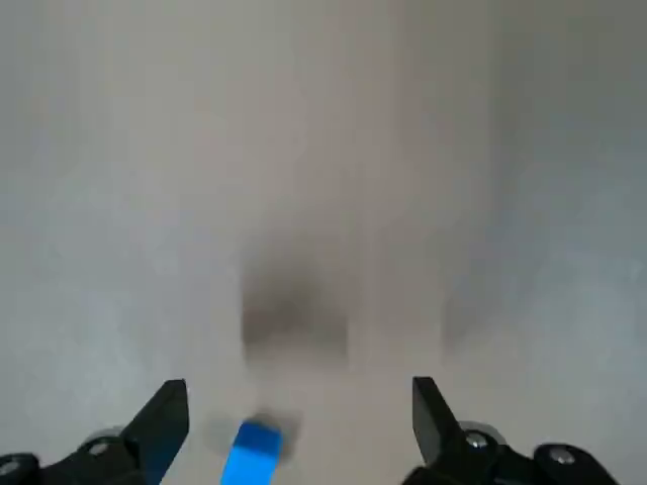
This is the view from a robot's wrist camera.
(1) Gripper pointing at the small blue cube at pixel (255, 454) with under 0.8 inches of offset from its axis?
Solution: No.
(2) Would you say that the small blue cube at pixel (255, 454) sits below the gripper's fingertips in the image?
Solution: Yes.
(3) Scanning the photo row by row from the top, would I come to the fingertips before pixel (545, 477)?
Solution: Yes.
